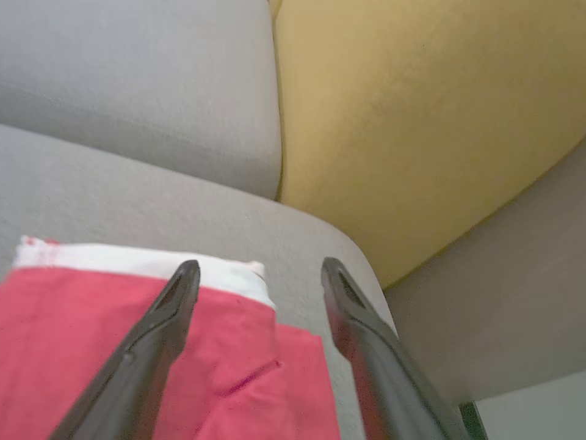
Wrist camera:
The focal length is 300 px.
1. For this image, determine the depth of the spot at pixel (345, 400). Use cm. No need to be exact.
I'd say 23 centimeters.
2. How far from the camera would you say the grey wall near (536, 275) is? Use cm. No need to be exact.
Its depth is about 45 centimeters.
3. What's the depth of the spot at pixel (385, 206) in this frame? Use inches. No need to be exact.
It's 18 inches away.
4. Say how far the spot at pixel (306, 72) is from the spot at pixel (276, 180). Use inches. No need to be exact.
That's roughly 9 inches.
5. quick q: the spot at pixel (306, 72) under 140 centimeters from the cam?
yes
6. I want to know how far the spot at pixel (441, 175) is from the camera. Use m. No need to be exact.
About 0.43 meters.
